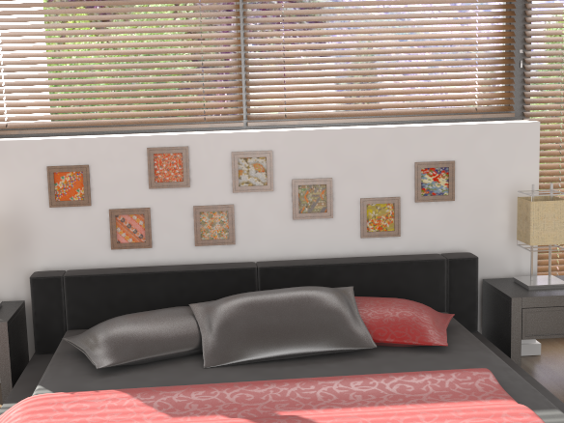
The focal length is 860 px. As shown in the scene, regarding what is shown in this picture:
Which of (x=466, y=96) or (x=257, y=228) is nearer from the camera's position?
(x=257, y=228)

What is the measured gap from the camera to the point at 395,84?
4.50 metres

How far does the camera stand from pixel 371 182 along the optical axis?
4.27 meters

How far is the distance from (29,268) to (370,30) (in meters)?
2.10

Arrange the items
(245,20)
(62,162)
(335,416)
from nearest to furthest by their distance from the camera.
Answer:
(335,416)
(62,162)
(245,20)

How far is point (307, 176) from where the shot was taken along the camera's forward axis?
13.9 ft

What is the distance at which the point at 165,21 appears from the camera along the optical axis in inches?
171

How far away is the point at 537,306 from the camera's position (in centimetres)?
398

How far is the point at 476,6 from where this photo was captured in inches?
179

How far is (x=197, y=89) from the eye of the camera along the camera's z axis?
441cm

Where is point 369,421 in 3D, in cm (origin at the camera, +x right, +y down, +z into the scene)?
(27, 66, 269)

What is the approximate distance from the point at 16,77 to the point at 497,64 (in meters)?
2.48

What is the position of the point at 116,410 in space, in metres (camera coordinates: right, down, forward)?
(-0.56, 0.68, 2.88)

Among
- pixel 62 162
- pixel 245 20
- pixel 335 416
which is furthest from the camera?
pixel 245 20

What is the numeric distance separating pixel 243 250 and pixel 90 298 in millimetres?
786

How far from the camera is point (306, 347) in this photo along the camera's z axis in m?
3.47

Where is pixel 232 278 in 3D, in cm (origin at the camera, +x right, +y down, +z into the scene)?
(-24, 32, 407)

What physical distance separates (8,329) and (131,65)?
1.48 m

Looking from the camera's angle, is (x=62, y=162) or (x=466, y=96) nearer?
(x=62, y=162)

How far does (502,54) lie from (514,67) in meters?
0.10

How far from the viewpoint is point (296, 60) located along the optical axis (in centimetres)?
443

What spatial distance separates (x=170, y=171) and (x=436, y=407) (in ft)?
6.22
